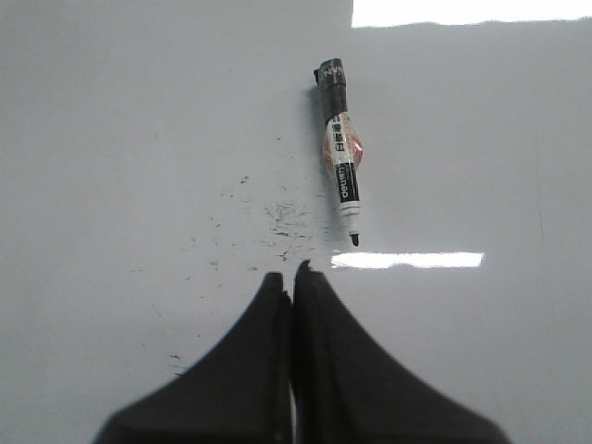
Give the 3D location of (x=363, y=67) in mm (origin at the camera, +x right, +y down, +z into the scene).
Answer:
(52, -106, 360)

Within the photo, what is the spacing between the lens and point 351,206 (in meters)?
0.316

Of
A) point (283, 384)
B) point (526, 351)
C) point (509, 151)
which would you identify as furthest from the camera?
point (509, 151)

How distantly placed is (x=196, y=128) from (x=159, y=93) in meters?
0.041

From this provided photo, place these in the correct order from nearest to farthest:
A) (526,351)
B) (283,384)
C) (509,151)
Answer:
(283,384) → (526,351) → (509,151)

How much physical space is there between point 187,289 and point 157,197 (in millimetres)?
73

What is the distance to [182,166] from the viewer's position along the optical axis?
347 mm

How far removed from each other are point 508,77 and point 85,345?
0.374 meters

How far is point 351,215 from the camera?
317mm

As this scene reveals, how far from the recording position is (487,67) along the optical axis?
358 mm

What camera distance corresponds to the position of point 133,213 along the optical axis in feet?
1.117

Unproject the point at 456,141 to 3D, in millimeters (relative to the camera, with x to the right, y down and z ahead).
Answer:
(122, -46, 348)

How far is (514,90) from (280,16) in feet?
0.633

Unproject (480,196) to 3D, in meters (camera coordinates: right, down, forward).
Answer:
(0.137, -0.004, 0.341)

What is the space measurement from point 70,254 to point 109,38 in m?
0.173

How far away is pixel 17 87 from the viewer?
1.180 feet

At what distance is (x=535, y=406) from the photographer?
314mm

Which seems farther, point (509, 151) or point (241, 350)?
point (509, 151)

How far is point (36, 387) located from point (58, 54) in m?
0.251

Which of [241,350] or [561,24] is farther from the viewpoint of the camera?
[561,24]

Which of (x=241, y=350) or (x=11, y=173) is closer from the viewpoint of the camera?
(x=241, y=350)

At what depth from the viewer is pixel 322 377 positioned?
2.93 inches

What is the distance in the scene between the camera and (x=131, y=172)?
346 mm
